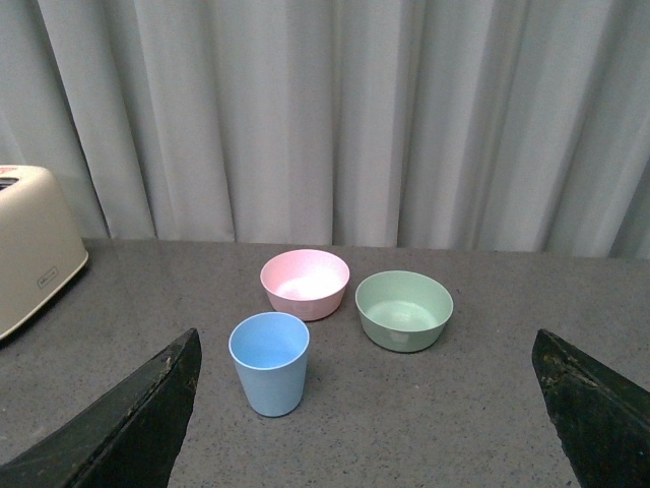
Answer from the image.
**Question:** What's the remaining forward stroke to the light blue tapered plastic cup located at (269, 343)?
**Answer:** 246 millimetres from the fingertips.

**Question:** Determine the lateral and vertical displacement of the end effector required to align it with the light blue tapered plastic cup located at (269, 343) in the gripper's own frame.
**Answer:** You'd go 68 millimetres to the left and 232 millimetres down.

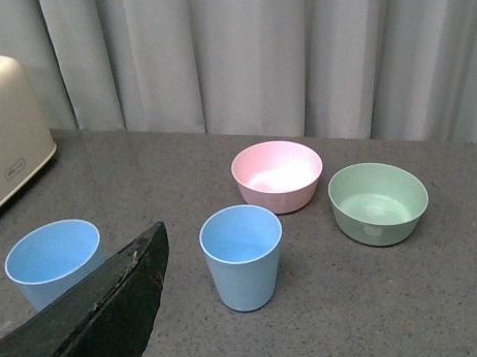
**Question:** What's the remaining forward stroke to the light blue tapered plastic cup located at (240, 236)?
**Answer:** 244 millimetres from the fingertips.

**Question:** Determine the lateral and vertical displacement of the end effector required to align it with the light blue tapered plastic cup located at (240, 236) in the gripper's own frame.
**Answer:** You'd go 66 millimetres to the left and 231 millimetres down.

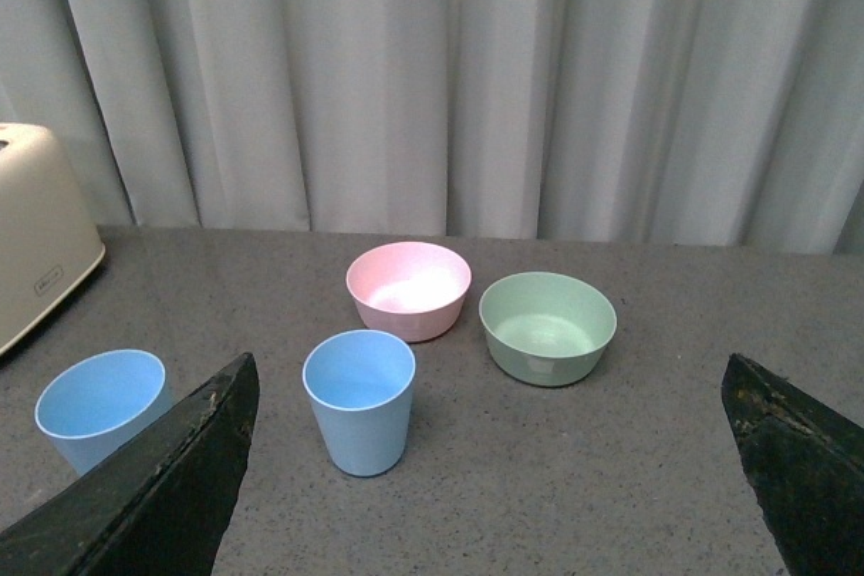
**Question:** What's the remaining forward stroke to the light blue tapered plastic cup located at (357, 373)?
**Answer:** 245 millimetres from the fingertips.

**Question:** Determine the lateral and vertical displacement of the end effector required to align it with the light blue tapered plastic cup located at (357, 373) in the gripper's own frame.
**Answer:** You'd go 66 millimetres to the left and 231 millimetres down.

